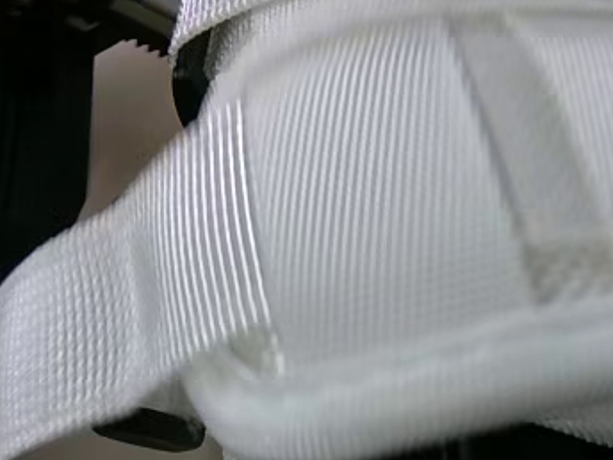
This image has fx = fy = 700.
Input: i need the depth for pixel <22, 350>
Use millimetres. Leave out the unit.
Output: 70
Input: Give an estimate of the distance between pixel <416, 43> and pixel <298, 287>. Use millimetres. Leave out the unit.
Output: 26
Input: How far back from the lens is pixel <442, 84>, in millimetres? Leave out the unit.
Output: 62
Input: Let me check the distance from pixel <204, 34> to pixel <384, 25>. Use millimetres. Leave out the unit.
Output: 20
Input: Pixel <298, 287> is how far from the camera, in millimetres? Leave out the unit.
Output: 57
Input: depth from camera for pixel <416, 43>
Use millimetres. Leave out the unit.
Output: 65
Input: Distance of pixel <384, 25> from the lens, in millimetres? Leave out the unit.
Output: 67
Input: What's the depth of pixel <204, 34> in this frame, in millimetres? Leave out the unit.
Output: 77
